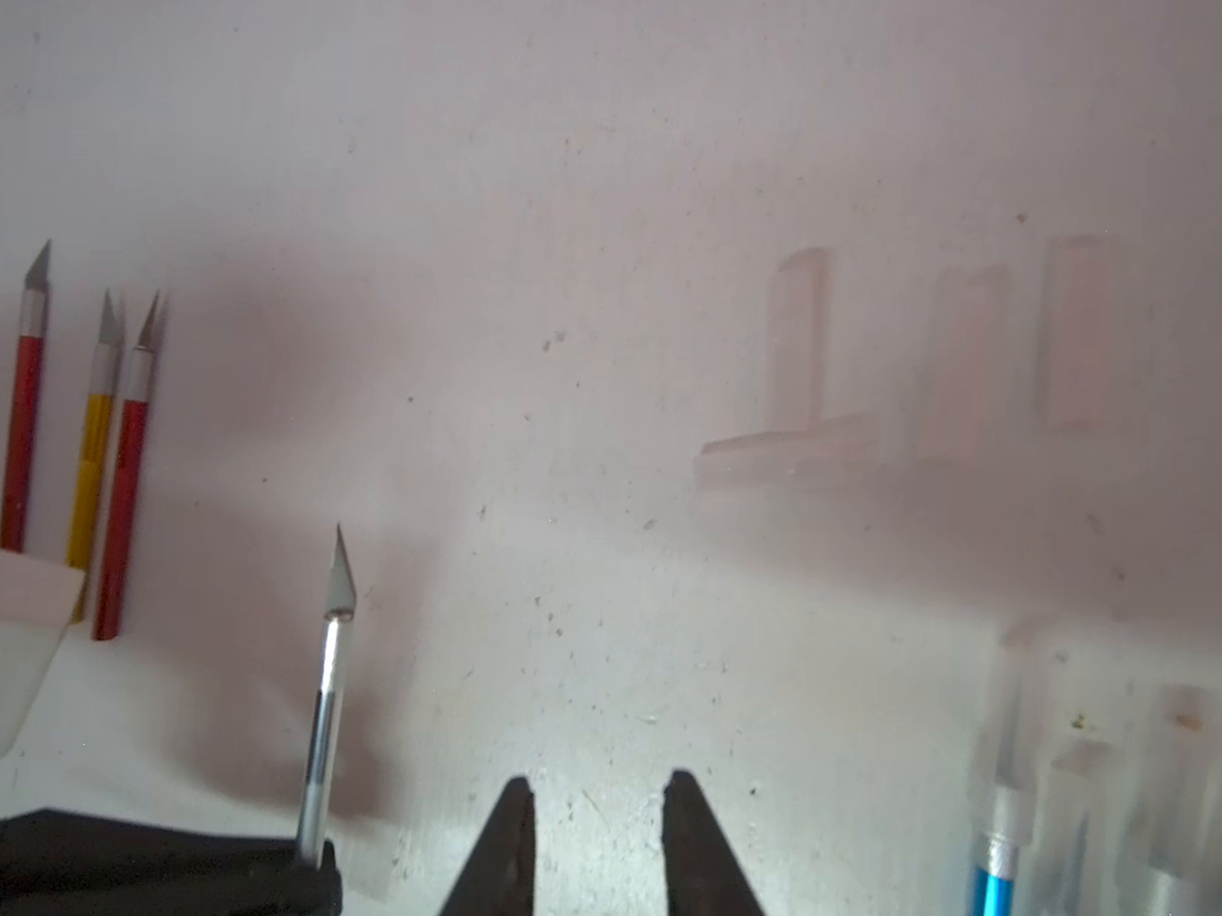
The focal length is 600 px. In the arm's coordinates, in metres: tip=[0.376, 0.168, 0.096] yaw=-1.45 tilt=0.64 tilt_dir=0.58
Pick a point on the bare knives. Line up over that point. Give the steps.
Bare knives: pixel (23, 414)
Where the gripper would land: (700, 683)
Error right in the image ≈ -0.307 m
Error up in the image ≈ 0.088 m
Image right, in the arm's axes = (cos(yaw), sin(yaw)) = (cos(-1.45), sin(-1.45)) = (0.121, -0.993)
Image up, in the arm's axes = (-sin(yaw), cos(yaw)) = (0.993, 0.121)
Move = error right × image right + error up × image up = -0.307 × (0.121, -0.993) + 0.088 × (0.993, 0.121) = (0.050, 0.315) m
Target = tip + move = (0.376, 0.168) + (0.050, 0.315) = (0.426, 0.483) m
Length of the move = √(0.050² + 0.315²) = 0.319 m
Already lined up (within 0.02 m)? 0.319 ≥ 0.02, so no
